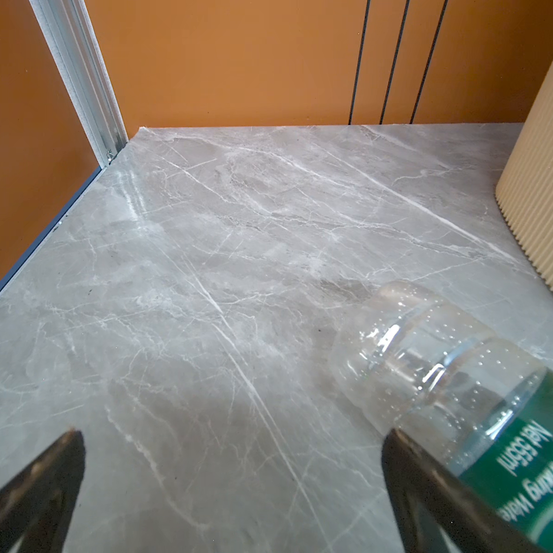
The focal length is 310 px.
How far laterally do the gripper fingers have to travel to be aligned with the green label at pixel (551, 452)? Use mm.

right: 100 millimeters

